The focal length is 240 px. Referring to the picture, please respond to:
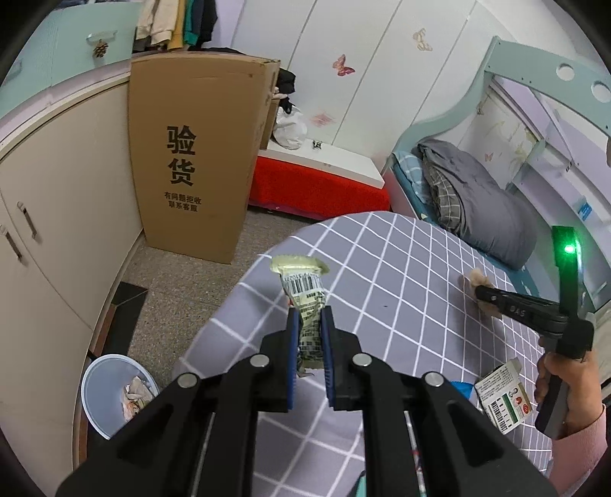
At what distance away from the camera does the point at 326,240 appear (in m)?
0.242

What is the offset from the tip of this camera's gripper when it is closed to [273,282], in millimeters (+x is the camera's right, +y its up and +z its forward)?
(-27, 12, 59)

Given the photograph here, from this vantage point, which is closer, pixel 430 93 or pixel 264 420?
pixel 264 420

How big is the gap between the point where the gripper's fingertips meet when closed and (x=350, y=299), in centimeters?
8.2

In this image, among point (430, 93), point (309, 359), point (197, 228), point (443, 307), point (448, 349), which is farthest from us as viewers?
point (430, 93)

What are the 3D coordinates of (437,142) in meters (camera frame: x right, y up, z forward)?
(0.793, 0.684, 1.153)

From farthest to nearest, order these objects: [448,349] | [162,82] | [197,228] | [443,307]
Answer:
1. [197,228]
2. [162,82]
3. [443,307]
4. [448,349]

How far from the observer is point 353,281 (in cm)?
21.7

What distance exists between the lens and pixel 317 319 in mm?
119

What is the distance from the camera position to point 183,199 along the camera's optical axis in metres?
0.757

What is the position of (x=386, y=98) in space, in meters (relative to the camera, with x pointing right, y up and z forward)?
(0.454, 0.898, 1.070)

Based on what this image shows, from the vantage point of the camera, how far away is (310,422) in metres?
0.125

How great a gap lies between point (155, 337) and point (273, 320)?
801mm

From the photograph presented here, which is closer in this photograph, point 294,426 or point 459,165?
point 294,426

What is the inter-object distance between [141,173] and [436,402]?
3.075 ft

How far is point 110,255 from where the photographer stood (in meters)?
0.645

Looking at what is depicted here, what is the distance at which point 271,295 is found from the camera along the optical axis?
0.182m

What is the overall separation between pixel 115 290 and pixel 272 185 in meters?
0.891

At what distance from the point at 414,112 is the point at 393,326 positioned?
1.418 meters

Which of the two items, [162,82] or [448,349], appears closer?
[448,349]

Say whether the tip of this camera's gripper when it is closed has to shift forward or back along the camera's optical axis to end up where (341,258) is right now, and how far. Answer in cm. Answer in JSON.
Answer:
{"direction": "forward", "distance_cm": 10.2}

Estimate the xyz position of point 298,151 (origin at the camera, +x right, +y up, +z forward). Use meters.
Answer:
(-0.046, 0.525, 1.106)

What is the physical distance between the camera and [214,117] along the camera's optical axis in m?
0.547

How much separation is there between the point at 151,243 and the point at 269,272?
3.272 feet

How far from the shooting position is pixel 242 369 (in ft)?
0.241

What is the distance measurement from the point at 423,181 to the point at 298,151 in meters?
0.691

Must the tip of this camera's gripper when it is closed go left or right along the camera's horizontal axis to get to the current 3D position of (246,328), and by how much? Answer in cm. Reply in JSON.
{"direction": "left", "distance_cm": 4.3}
